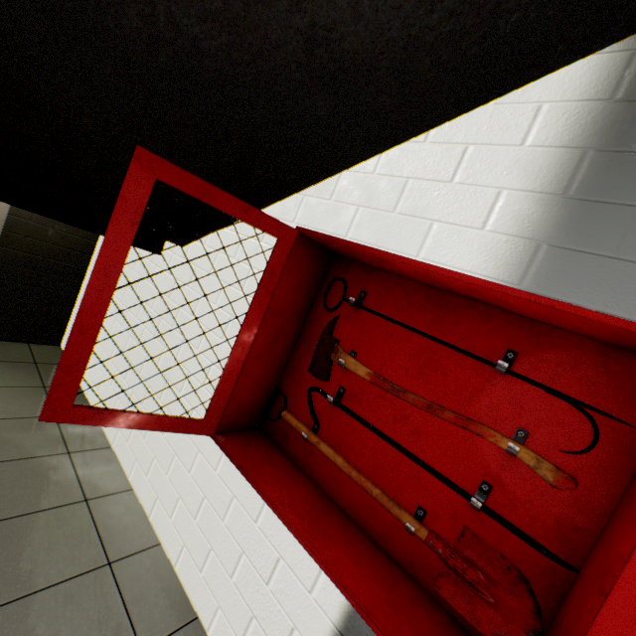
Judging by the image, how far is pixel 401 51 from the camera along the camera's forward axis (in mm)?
1090

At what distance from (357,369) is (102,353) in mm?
2850

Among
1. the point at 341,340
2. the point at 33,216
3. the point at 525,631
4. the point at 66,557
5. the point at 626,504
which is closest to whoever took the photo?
the point at 626,504

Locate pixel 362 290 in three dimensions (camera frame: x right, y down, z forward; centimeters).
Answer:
(21, -13, 147)

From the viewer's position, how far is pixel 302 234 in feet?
4.60

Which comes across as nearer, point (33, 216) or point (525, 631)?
point (525, 631)

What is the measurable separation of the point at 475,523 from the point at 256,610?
1175mm

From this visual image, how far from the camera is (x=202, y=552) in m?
1.80

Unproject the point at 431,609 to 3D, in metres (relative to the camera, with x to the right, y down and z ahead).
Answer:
(0.37, 0.95, 1.04)

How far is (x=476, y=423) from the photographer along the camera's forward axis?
1067 mm

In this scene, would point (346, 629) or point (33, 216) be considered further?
point (33, 216)

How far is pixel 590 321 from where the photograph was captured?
77cm

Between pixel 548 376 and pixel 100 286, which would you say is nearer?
pixel 548 376

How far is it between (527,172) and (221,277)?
176 centimetres

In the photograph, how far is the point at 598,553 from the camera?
32.4 inches

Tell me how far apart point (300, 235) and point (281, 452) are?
1044 millimetres

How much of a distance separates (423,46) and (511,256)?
0.78 meters

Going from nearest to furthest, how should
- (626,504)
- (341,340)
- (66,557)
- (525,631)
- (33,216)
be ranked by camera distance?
(626,504), (525,631), (341,340), (66,557), (33,216)

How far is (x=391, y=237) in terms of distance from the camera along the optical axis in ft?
4.75

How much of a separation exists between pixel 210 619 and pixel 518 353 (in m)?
2.02

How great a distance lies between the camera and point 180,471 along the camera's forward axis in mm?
2049

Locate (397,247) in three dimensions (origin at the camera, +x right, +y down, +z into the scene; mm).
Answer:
(356, -312, 1416)

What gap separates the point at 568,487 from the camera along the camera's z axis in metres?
0.90
